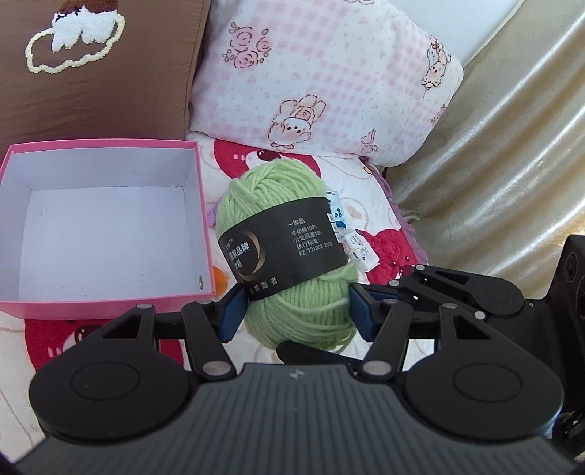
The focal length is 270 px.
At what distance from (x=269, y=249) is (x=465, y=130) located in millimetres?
843

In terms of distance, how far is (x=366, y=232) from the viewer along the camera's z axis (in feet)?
1.81

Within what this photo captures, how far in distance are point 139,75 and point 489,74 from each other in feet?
2.98

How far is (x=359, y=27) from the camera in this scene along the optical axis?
0.37 meters

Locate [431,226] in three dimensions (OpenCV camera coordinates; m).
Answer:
(0.456, 0.004, 0.830)

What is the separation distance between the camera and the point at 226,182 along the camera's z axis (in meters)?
0.46

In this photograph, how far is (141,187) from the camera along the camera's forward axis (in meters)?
0.38

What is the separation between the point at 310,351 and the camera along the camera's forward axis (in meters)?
0.12

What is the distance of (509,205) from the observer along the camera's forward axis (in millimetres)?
600

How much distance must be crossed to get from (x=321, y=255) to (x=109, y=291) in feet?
1.01

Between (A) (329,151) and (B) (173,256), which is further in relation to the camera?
(A) (329,151)

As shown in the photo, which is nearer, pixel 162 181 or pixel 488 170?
pixel 162 181

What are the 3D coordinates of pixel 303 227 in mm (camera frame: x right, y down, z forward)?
(4, 1, 135)

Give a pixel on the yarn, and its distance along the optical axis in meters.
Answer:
(289, 252), 0.131 meters

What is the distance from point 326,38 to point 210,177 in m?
0.31

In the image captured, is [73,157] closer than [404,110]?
Yes

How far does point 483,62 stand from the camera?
59.4 centimetres

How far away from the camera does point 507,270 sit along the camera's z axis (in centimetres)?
59.7
